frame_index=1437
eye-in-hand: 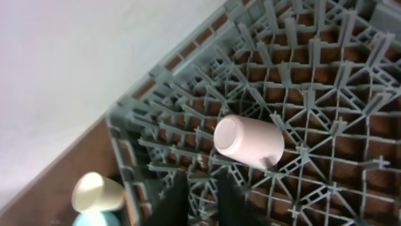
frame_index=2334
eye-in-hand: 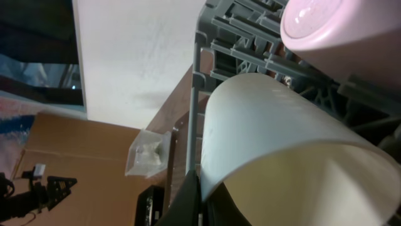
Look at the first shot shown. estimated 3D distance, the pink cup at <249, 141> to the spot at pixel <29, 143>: 601 mm.
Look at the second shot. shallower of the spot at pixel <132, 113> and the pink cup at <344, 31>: The pink cup at <344, 31>.
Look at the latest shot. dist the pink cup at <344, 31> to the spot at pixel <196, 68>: 250 mm.
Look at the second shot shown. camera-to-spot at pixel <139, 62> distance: 708 mm.
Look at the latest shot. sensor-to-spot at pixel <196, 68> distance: 345 mm.
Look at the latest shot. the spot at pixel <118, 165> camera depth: 1211 mm.
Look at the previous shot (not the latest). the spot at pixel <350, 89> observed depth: 307 mm.
